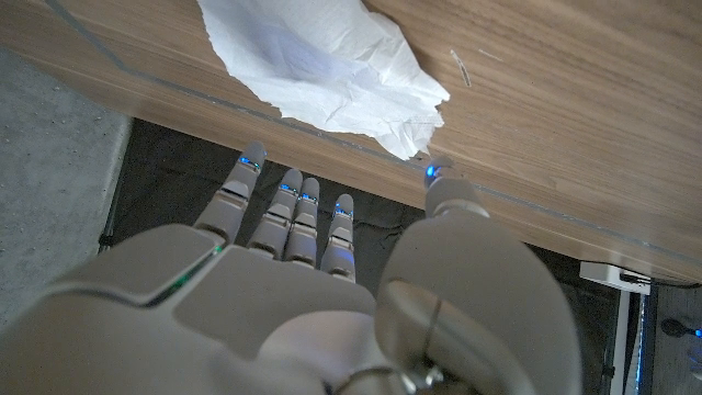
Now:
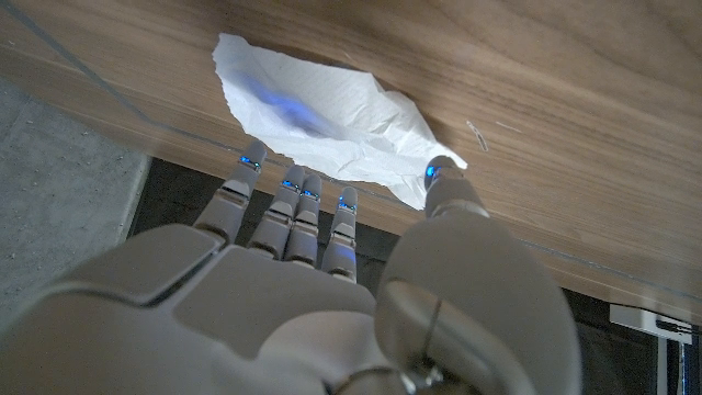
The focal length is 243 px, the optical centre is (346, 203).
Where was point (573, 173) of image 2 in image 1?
[549, 109]
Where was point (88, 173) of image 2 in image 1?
[64, 133]
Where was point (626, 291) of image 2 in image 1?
[596, 245]
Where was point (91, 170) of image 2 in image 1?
[67, 130]
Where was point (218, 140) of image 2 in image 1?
[202, 91]
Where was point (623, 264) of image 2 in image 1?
[593, 215]
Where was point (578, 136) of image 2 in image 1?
[555, 63]
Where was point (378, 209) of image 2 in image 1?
[367, 167]
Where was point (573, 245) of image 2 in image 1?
[549, 195]
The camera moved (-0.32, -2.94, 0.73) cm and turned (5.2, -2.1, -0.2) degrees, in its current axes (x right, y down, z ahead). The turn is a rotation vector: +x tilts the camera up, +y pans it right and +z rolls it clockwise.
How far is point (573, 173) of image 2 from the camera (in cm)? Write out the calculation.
Same point in image 1: (549, 109)
Lens distortion: small, but non-square pixels can throw off triangulation
Depth by eye ≈ 18.1 cm
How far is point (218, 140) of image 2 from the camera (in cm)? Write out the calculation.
Same point in image 1: (202, 91)
Lens distortion: small, but non-square pixels can throw off triangulation
Depth by eye ≈ 34.2 cm
